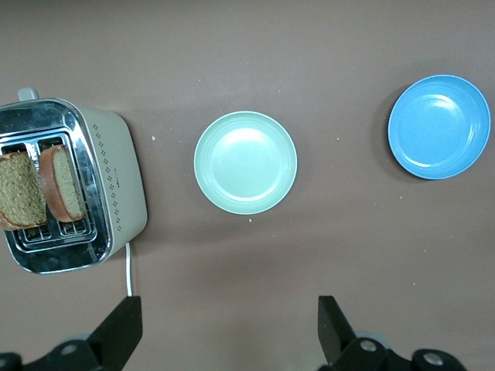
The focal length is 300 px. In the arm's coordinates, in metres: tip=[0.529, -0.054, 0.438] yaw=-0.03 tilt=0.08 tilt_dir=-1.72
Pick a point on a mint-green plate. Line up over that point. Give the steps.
Mint-green plate: at (244, 154)
Spot straight below the gripper: (247, 183)
Offset right in the image ≈ -0.003 m
Offset up in the image ≈ 0.058 m
Image right, in the arm's axes = (cos(yaw), sin(yaw)) = (cos(-0.03), sin(-0.03)) = (1.000, -0.030)
Image up, in the arm's axes = (-sin(yaw), cos(yaw)) = (0.030, 1.000)
Move = offset right × image right + offset up × image up = -0.003 × (1.000, -0.030) + 0.058 × (0.030, 1.000) = (-0.001, 0.058) m
Target = tip + move = (0.529, -0.054) + (-0.001, 0.058) = (0.528, 0.004) m
Distance to move = √((-0.001)² + 0.058²) = 0.058 m
Lined up before the move (within 0.02 m)? 0.058 ≥ 0.02, so no
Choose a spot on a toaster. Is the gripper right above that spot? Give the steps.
Toaster: at (35, 124)
Spot straight below the gripper: (247, 183)
Offset right in the image ≈ -0.287 m
Offset up in the image ≈ 0.114 m
Image right, in the arm's axes = (cos(yaw), sin(yaw)) = (cos(-0.03), sin(-0.03)) = (1.000, -0.030)
Image up, in the arm's axes = (-sin(yaw), cos(yaw)) = (0.030, 1.000)
Move = offset right × image right + offset up × image up = -0.287 × (1.000, -0.030) + 0.114 × (0.030, 1.000) = (-0.284, 0.123) m
Target = tip + move = (0.529, -0.054) + (-0.284, 0.123) = (0.245, 0.069) m
Distance to move = √((-0.284)² + 0.123²) = 0.309 m
Lined up (within 0.02 m)? 0.309 ≥ 0.02, so no
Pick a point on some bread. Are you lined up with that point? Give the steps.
Bread: at (23, 210)
Spot straight below the gripper: (247, 183)
Offset right in the image ≈ -0.309 m
Offset up in the image ≈ -0.004 m
Image right, in the arm's axes = (cos(yaw), sin(yaw)) = (cos(-0.03), sin(-0.03)) = (1.000, -0.030)
Image up, in the arm's axes = (-sin(yaw), cos(yaw)) = (0.030, 1.000)
Move = offset right × image right + offset up × image up = -0.309 × (1.000, -0.030) + (-0.004) × (0.030, 1.000) = (-0.309, 0.005) m
Target = tip + move = (0.529, -0.054) + (-0.309, 0.005) = (0.220, -0.049) m
Distance to move = √((-0.309)² + 0.005²) = 0.309 m
Lined up (within 0.02 m)? 0.309 ≥ 0.02, so no
